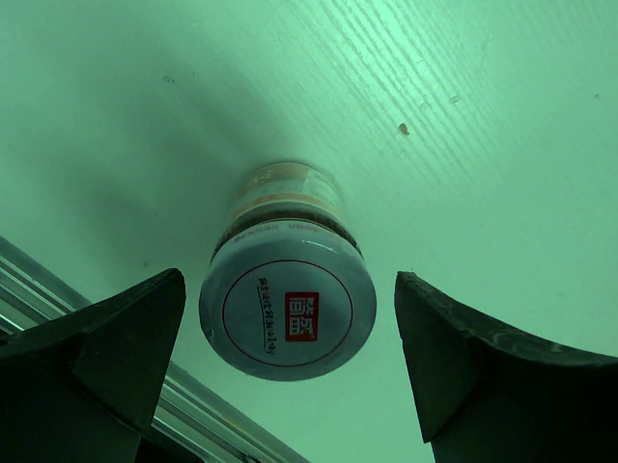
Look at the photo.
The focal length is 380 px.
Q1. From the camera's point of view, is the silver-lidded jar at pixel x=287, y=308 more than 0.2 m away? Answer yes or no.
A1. no

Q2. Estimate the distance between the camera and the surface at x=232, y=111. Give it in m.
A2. 0.189 m

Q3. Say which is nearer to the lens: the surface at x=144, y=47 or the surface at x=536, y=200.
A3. the surface at x=144, y=47

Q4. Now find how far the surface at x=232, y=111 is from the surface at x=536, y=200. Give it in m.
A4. 0.177 m

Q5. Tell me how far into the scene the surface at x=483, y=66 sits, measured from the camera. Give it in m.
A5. 0.185 m

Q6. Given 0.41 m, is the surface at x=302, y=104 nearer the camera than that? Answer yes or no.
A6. yes

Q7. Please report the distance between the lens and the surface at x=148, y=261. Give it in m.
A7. 0.222 m

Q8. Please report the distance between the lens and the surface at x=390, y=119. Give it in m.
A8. 0.194 m

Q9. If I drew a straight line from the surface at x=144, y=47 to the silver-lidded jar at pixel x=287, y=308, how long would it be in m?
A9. 0.140 m

